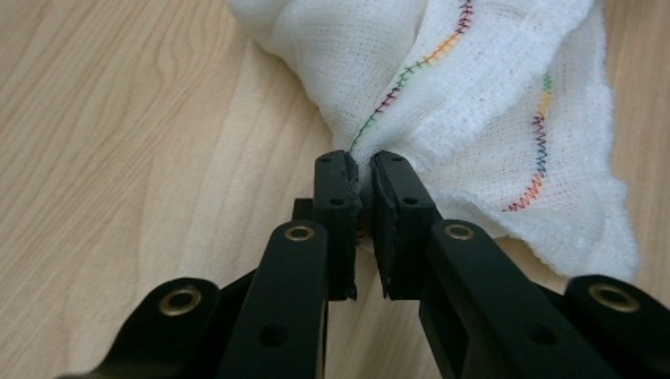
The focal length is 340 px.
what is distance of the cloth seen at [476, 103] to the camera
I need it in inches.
Around 4.1 in.
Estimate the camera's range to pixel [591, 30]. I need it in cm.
Around 13.2 cm.
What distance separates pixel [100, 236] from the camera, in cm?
Around 12.1 cm.
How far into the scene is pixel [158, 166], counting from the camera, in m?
Around 0.129 m.
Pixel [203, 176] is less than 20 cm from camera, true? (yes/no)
Yes.
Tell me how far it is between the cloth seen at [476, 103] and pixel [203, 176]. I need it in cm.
Around 9.7 cm.
